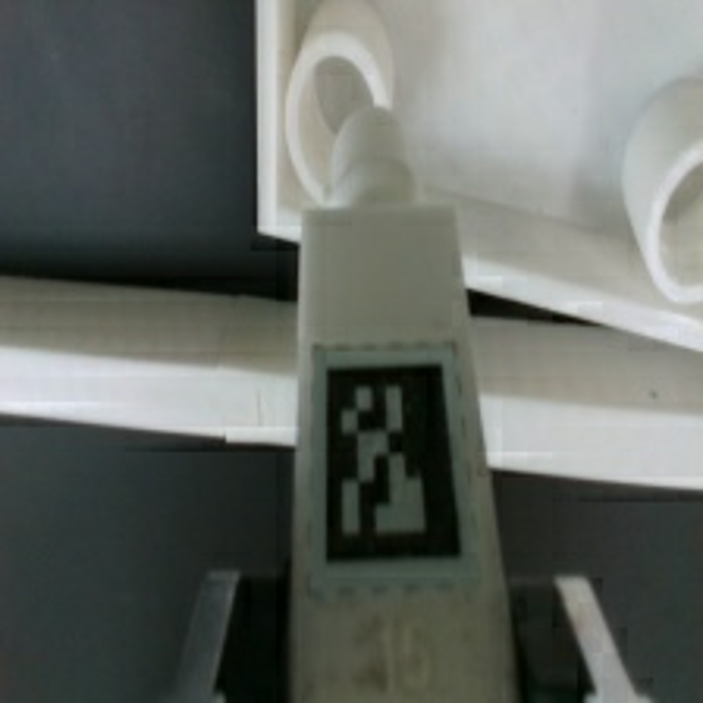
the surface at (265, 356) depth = 19.7 centimeters
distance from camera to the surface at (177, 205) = 20.6 centimeters
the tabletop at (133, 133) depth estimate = 19.6 centimeters
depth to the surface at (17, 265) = 22.5 centimeters
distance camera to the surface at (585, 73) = 16.8 centimeters
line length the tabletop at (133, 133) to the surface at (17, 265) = 7.6 centimeters
